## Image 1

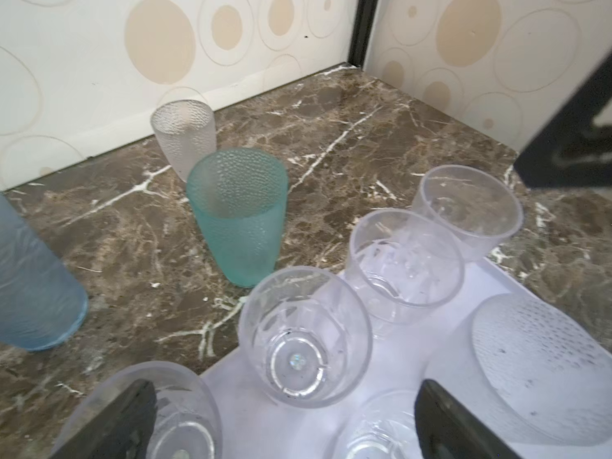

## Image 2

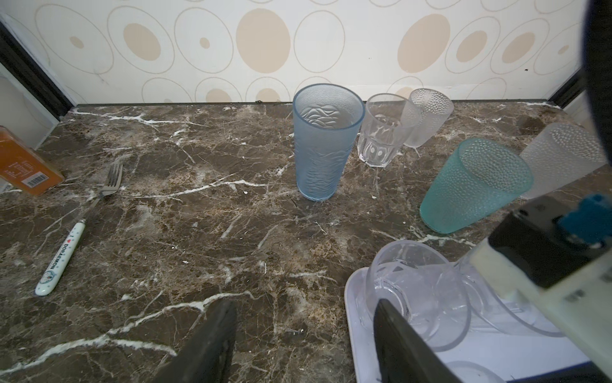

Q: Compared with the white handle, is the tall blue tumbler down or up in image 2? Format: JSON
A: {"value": "up"}
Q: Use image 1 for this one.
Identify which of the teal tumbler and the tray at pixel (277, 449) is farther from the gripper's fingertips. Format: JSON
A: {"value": "tray"}
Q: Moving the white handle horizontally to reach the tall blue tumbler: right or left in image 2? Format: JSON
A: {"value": "right"}
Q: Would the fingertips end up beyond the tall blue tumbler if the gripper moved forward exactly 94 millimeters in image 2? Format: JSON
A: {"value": false}
